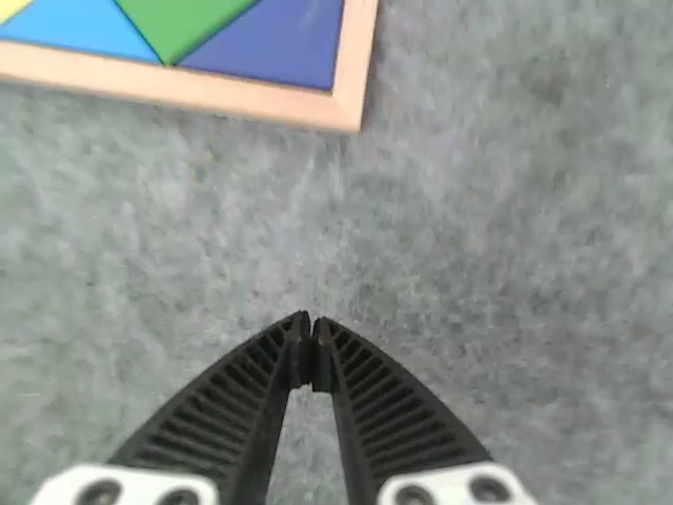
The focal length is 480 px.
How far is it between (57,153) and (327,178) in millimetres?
91

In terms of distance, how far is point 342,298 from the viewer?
0.173m

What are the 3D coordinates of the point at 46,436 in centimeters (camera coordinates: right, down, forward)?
(-9.9, 6.6, 16.7)

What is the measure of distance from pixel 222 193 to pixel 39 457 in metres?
0.113

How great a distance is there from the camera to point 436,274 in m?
0.175

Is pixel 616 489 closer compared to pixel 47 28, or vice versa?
pixel 47 28

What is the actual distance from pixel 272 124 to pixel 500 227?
9.0cm

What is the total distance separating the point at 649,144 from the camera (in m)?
0.179

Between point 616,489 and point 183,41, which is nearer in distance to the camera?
point 183,41

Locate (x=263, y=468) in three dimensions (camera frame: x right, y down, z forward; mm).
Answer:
(-13, 43, 93)

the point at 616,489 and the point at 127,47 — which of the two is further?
the point at 616,489

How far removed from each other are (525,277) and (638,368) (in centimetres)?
5.9

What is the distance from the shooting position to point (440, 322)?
17.6cm

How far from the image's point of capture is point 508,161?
0.175 m

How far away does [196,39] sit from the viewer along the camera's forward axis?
15.9cm

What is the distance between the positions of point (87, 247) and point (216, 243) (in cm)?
4.3

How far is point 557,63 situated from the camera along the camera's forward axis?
17.3cm

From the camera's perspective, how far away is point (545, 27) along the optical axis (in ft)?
0.562

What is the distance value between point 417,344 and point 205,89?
0.116 meters

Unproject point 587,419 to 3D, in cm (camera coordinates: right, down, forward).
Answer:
(9.8, 6.6, 18.4)

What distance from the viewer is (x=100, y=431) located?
169mm
